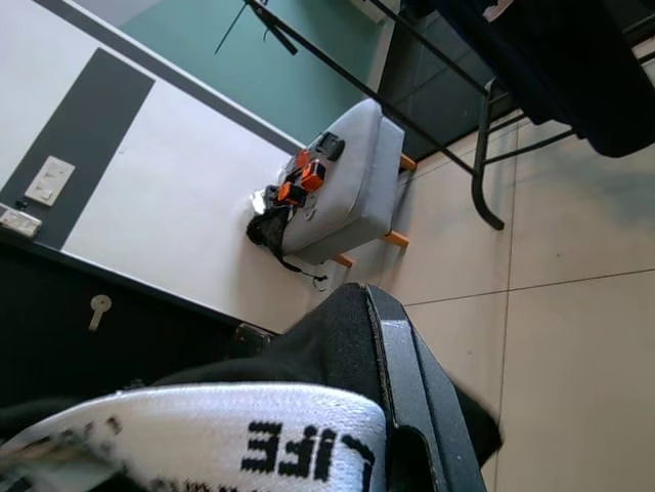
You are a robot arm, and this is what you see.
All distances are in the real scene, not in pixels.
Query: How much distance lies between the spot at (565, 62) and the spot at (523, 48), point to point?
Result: 73 mm
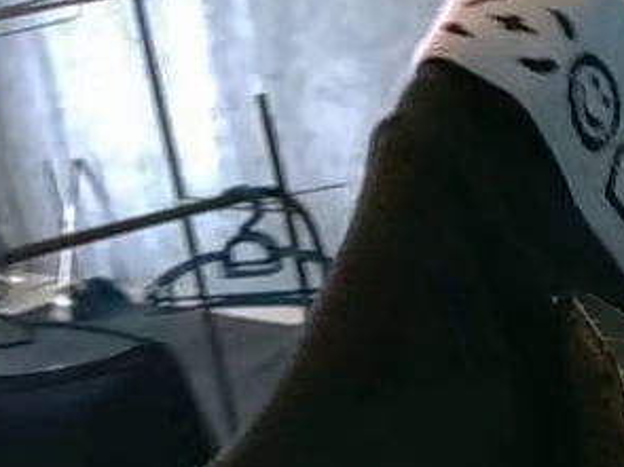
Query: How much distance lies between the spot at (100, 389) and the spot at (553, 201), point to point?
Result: 842 mm
